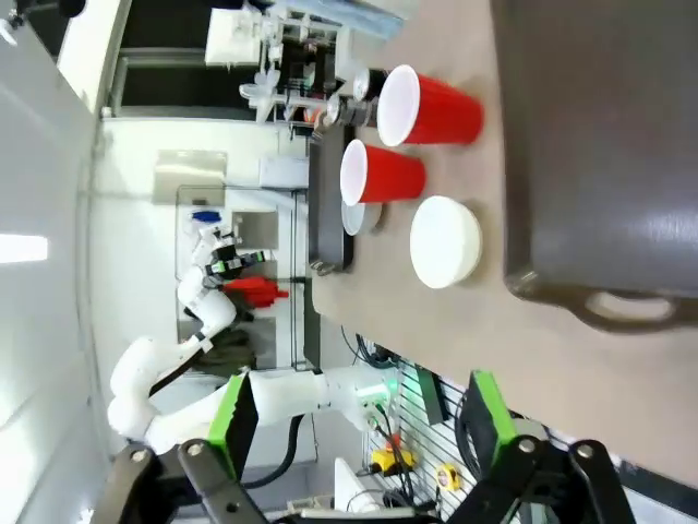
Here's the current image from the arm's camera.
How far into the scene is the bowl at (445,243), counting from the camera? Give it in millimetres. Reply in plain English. In this image, the depth of the bowl at (445,243) is roughly 451mm.
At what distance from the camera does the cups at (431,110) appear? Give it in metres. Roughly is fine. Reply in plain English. The cups at (431,110) is at a depth of 0.40m.
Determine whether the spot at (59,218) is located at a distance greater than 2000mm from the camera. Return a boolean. True
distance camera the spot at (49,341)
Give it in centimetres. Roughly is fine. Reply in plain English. From the lens, the spot at (49,341) is about 265cm away.
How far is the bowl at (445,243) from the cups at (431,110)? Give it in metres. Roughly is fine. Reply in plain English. The bowl at (445,243) and the cups at (431,110) are 0.15m apart.
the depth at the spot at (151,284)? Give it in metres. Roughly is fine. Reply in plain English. The depth of the spot at (151,284) is 3.79m.
